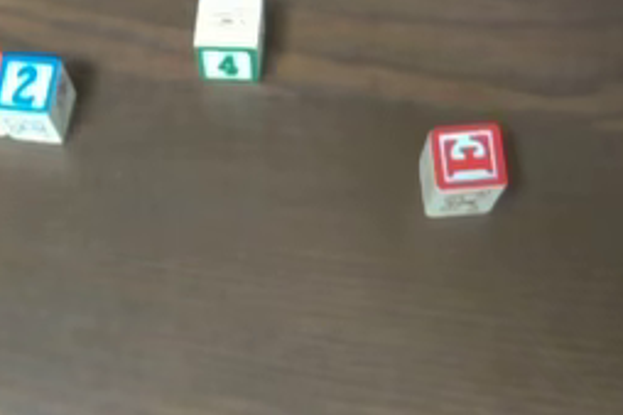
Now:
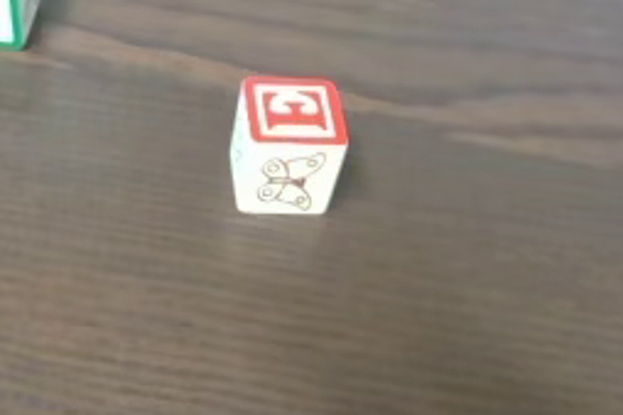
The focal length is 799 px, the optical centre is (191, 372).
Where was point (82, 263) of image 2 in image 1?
[321, 270]
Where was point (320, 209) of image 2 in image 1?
[486, 210]
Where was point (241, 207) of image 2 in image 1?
[428, 214]
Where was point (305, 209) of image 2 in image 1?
[475, 211]
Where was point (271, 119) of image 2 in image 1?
[451, 166]
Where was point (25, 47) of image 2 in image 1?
[259, 79]
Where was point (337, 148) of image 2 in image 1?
[499, 186]
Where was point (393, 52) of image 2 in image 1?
[552, 40]
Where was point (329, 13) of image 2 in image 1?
[499, 3]
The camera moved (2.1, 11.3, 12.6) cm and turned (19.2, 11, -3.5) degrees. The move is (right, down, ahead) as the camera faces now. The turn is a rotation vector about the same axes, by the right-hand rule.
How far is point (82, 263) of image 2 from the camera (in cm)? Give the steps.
In image 1: (321, 270)
Lens distortion: small
Without the rotation = (321, 270) rotated by (-19.2, -11, 3.5) degrees = (164, 544)
Parallax in y = 544 - 263 = 281 px
Pixels from centre = 544 - 372 = 172 px
Depth = (focal length · move down - pixels from centre · move ahead) / parallax = (799 · 11.3 - 172 · 12.6) / 281 = (9028.7 - 2167.2) / 281 = 6861.5 / 281 = 24.4 cm
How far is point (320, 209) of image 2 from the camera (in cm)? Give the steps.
In image 1: (486, 210)
Lens distortion: small
Without the rotation = (486, 210) rotated by (-19.2, -11, 3.5) degrees = (319, 495)
Parallax in y = 495 - 209 = 286 px
Pixels from centre = 495 - 372 = 123 px
Depth = (focal length · move down - pixels from centre · move ahead) / parallax = (799 · 11.3 - 123 · 12.6) / 286 = (9028.7 - 1549.8) / 286 = 7478.9 / 286 = 26.1 cm
